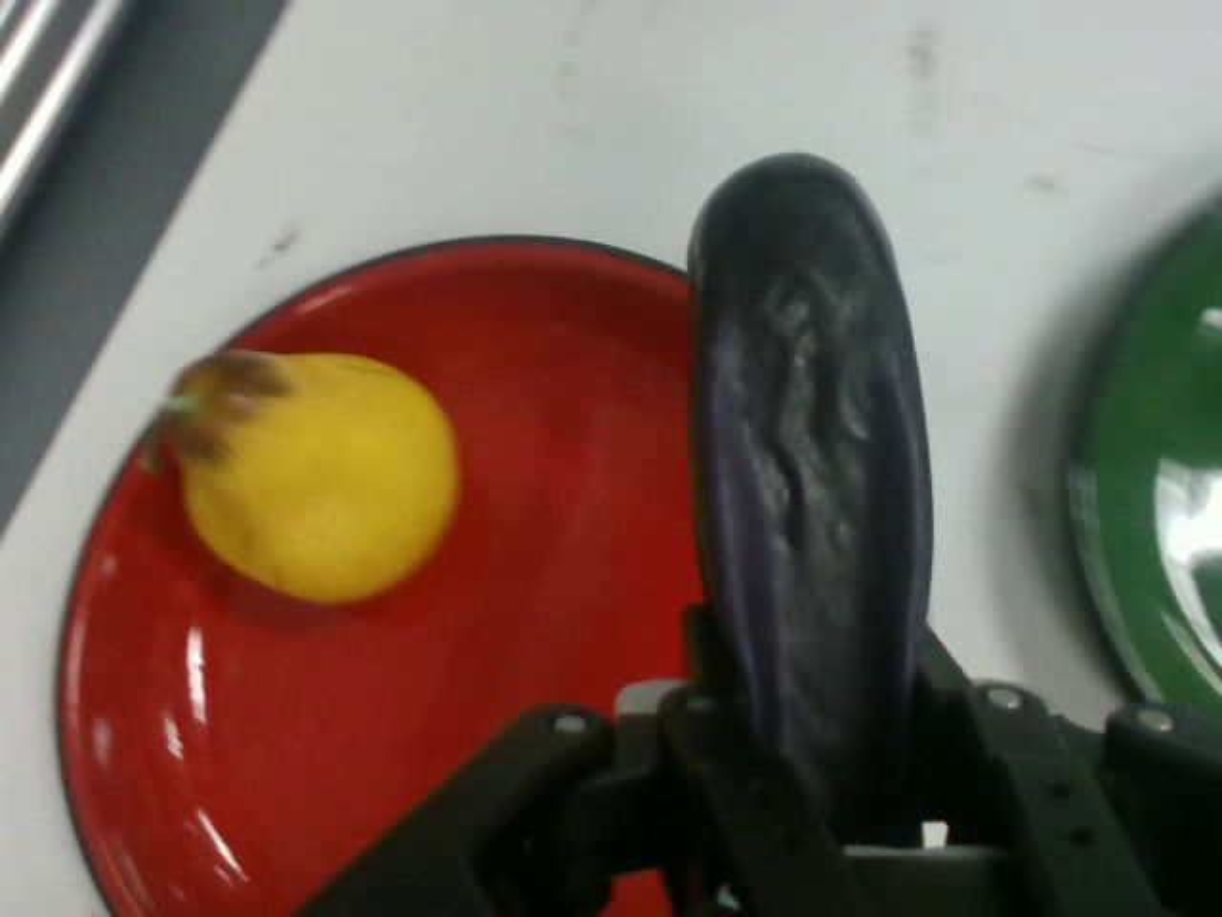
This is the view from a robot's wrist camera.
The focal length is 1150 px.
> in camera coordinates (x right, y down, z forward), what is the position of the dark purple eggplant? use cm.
(2.6, 0.3, 14.9)
